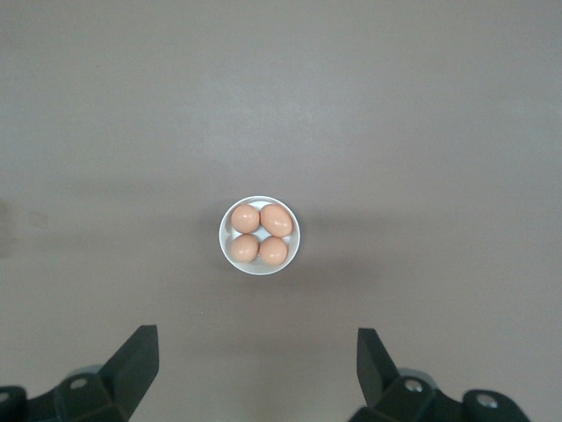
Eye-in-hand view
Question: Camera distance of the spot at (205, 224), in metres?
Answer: 0.548 metres.

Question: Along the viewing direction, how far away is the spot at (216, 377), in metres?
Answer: 0.589 metres, roughly.

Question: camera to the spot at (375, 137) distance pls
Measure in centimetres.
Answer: 52.7 centimetres or so.

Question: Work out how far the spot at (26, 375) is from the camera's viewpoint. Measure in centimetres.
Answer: Depth: 58.8 centimetres.

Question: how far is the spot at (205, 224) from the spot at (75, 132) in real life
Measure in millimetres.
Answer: Just about 248 millimetres.

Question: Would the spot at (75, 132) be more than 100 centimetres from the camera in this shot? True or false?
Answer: False.

